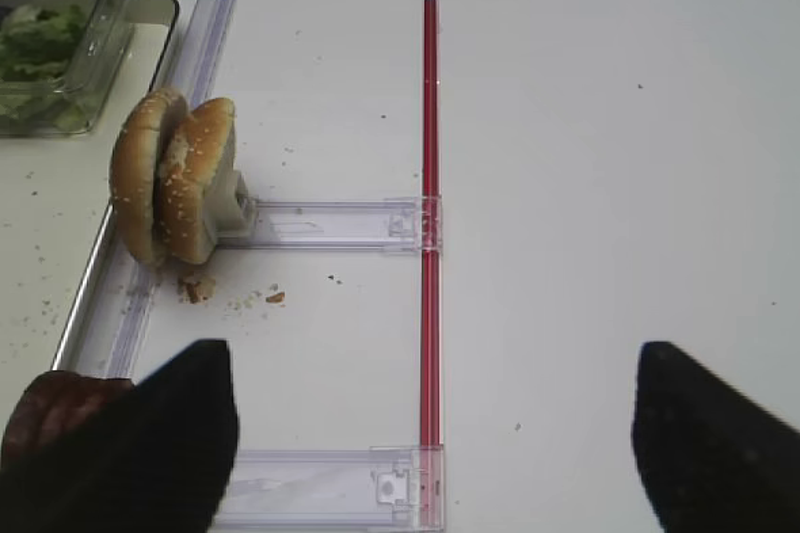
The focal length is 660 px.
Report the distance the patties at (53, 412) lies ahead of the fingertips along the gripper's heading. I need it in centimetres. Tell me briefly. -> Something like 12.0 cm.
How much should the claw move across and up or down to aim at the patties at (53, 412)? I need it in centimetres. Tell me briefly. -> 15.2 cm left and 9.9 cm down.
